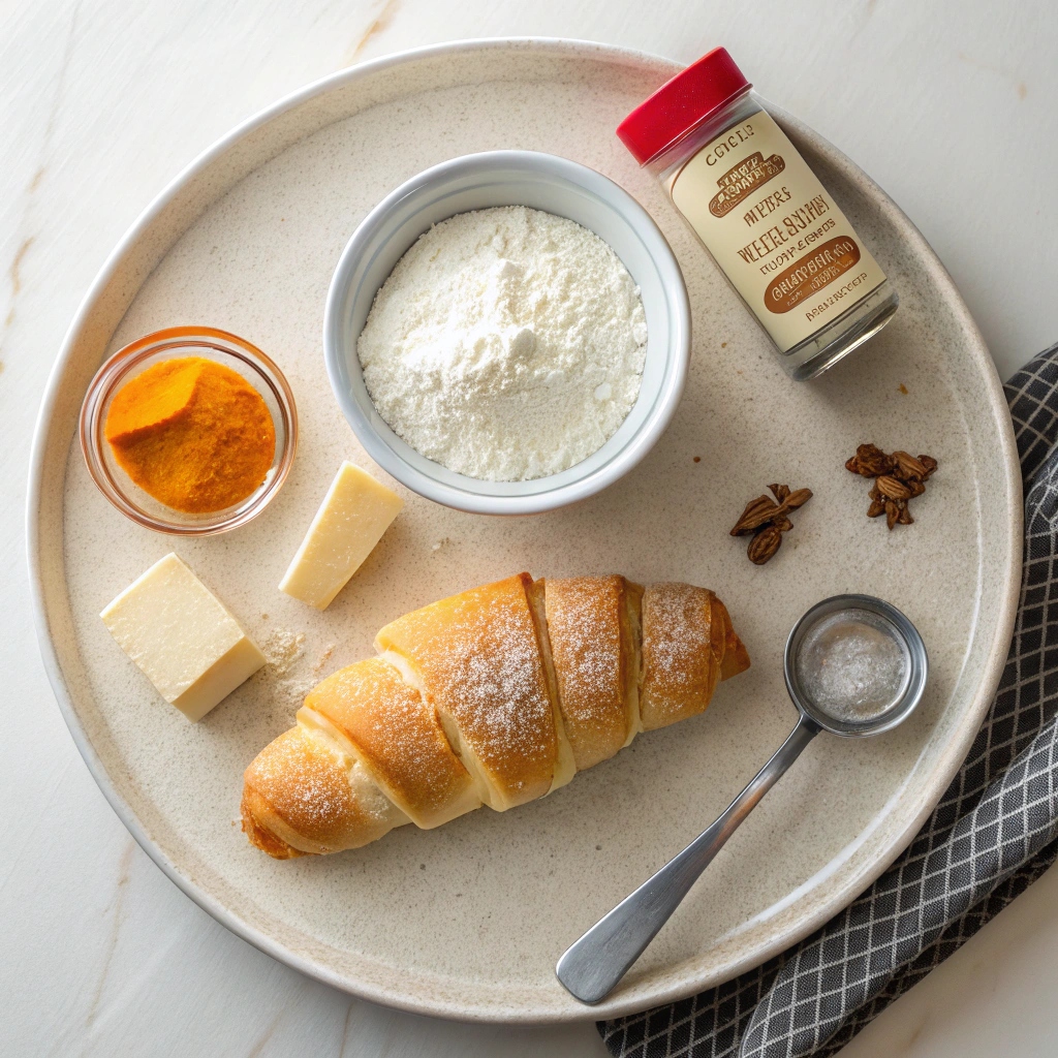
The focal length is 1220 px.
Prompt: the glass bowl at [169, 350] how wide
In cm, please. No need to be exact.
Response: The breadth of the glass bowl at [169, 350] is about 6 cm.

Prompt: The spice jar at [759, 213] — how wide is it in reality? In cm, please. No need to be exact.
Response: The estimated width of the spice jar at [759, 213] is 4 cm.

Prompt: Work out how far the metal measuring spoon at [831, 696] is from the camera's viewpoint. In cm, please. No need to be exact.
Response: From the viewpoint of this photo, the metal measuring spoon at [831, 696] is 37 cm away.

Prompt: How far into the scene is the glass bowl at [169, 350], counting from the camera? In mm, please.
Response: The glass bowl at [169, 350] appears at a camera distance of 378 mm.

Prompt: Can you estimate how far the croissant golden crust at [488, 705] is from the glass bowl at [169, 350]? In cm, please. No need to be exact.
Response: The Euclidean distance from the glass bowl at [169, 350] to the croissant golden crust at [488, 705] measures 15 cm.

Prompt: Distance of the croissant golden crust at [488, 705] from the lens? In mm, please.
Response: The croissant golden crust at [488, 705] lies at roughly 344 mm from the camera.

